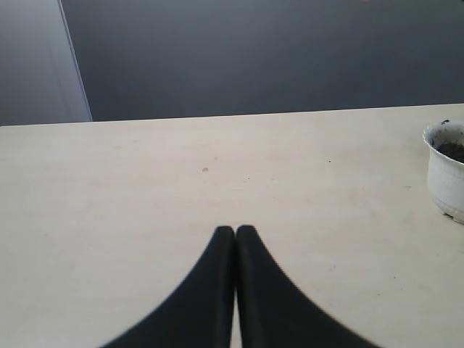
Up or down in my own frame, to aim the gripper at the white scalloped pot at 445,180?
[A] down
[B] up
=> [A] down
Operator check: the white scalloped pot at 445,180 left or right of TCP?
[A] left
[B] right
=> [B] right
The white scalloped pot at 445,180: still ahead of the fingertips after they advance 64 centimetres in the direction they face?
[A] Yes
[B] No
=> [B] No
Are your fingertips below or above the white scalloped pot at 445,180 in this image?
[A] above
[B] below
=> [B] below
